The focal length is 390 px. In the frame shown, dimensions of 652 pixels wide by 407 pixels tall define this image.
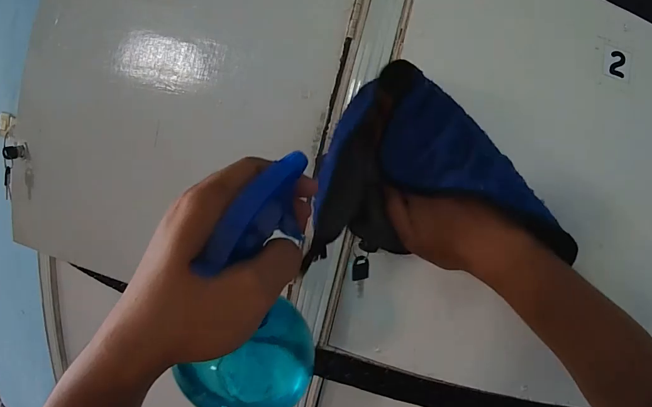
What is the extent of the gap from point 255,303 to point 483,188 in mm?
188

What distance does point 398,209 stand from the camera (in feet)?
1.075

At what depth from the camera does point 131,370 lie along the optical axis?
167 millimetres

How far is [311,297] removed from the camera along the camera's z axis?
391 mm

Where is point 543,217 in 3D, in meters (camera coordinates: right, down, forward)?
(0.170, 0.010, 0.271)

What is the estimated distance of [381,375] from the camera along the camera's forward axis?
1.263 feet

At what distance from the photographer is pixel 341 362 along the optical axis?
39.6cm

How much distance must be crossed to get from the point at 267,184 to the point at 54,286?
1.783 ft

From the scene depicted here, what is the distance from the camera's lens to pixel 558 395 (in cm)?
33.5

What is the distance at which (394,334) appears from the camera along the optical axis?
1.229 feet

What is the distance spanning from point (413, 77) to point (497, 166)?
103 mm

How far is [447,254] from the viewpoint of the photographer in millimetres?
306

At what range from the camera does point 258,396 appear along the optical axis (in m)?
0.225

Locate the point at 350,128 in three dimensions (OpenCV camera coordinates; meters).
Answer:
(0.019, -0.061, 0.309)

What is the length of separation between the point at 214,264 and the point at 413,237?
7.70 inches

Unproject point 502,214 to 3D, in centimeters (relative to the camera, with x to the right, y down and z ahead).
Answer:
(13.4, 0.7, 27.4)
